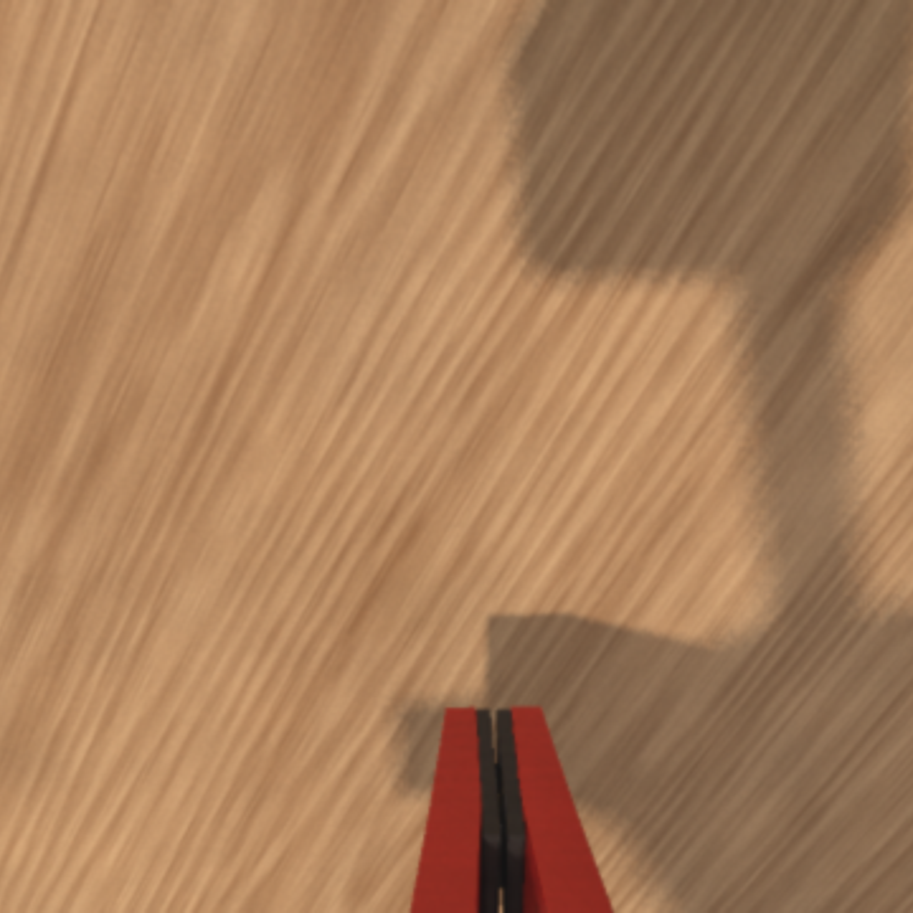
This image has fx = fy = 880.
To center the gripper on point column 257, row 906, go left or right? Reply in plain English.
Answer:
The lateral correction needed for point column 257, row 906 is to the left.
What's the distance between the gripper's fingertips and point column 237, row 313? Roughly is fine. Reply in plain English.
Answer:
Distance from the claw tips to point column 237, row 313 is estimated at 0.07m.
If the end effector travels 0.05m straight along where it's pointed, does it stop short of point column 257, row 906? Answer yes or no.
Answer:
No
